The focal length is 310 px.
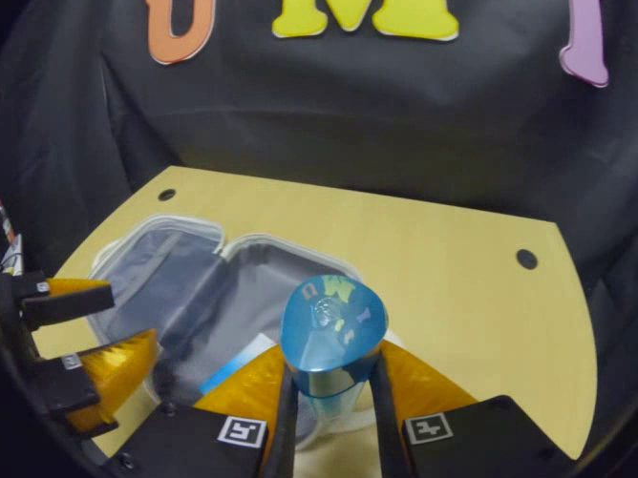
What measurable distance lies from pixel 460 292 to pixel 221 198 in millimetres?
538

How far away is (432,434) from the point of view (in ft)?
0.207

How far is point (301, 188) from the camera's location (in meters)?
0.693

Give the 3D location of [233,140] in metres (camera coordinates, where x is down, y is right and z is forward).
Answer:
(-0.263, -0.204, 0.692)

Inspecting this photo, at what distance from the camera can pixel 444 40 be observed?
415mm

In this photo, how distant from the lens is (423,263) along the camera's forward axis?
1.614 ft

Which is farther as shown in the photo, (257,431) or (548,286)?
(548,286)

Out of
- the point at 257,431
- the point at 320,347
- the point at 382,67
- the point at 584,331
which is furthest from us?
the point at 382,67

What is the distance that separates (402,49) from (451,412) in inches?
23.35

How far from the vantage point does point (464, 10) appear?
0.359 meters

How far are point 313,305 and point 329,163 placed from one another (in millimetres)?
604

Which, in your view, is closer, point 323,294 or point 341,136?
point 323,294

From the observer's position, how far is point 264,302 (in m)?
0.433

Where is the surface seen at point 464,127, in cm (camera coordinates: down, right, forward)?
(-24.5, 28.2, 52.8)

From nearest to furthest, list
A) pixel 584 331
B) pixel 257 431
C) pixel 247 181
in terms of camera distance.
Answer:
pixel 257 431
pixel 584 331
pixel 247 181

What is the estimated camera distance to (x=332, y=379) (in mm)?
99

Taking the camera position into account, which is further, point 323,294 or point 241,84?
point 241,84

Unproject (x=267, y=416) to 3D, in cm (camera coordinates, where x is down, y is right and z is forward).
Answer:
(6.4, -1.7, 8.3)

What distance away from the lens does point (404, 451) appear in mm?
61

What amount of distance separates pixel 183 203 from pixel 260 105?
0.304 meters

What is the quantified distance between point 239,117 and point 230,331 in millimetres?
512

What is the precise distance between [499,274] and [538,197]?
0.932 ft

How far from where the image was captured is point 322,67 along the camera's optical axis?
20.12 inches
